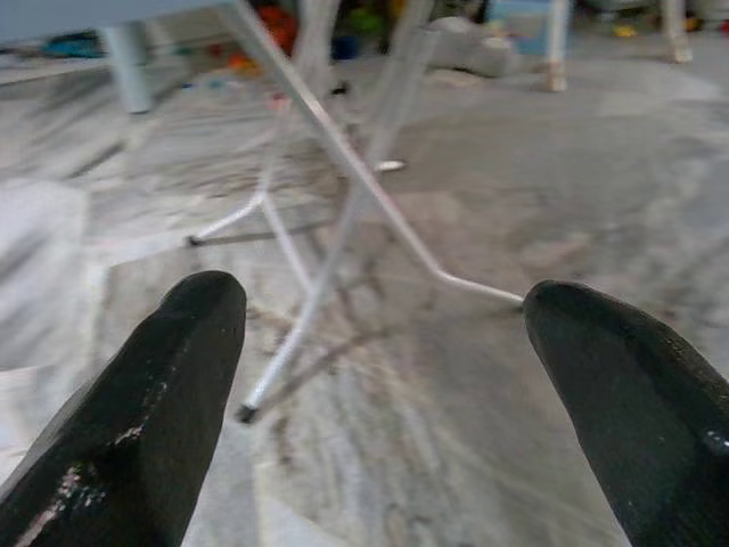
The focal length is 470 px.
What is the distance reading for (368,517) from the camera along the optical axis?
732 mm

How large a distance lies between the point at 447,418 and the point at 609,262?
520 mm

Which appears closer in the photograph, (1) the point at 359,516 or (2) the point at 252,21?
(2) the point at 252,21

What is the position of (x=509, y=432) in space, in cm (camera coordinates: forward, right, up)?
(81.1, 23.3, -27.1)

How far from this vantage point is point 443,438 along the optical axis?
808mm

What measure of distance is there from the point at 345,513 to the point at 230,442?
0.235 m

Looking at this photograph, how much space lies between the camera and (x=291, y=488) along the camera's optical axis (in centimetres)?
76.4

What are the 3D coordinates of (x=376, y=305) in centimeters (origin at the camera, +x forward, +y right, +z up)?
(99.0, 0.4, -6.4)

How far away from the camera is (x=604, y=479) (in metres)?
0.079

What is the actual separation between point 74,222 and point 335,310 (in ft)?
2.577

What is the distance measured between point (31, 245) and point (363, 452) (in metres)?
1.012

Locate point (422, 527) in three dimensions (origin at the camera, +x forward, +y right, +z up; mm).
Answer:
(721, 72, -387)

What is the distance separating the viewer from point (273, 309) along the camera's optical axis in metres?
0.999

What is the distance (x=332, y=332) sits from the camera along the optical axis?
951 mm

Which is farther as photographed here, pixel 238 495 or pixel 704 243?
pixel 704 243

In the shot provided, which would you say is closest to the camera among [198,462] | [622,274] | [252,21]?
[198,462]

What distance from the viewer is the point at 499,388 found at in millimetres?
858

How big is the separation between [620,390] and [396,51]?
0.634 meters

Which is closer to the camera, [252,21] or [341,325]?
[252,21]

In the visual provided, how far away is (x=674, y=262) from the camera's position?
1024 mm

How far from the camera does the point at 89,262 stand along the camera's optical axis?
1.124m

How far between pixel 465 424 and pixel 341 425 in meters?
0.218

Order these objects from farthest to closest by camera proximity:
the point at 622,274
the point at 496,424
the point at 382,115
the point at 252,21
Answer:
the point at 622,274
the point at 496,424
the point at 382,115
the point at 252,21
